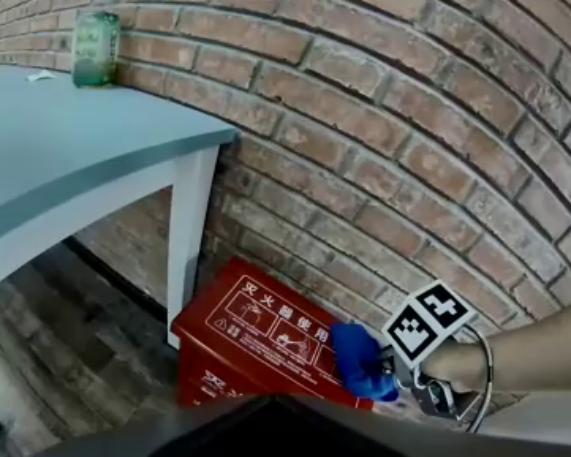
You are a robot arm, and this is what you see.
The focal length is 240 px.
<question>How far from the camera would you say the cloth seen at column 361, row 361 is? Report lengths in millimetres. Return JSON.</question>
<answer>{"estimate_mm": 342}</answer>
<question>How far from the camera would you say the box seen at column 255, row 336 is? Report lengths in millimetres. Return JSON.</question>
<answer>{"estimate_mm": 350}</answer>
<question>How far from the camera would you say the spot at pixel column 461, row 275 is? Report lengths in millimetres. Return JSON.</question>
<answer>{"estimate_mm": 362}</answer>
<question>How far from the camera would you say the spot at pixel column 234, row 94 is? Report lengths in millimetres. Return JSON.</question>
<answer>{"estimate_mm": 383}</answer>
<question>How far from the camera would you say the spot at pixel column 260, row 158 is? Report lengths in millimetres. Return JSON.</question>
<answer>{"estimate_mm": 417}</answer>
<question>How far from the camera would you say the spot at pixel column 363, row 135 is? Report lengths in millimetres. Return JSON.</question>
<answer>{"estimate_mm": 344}</answer>
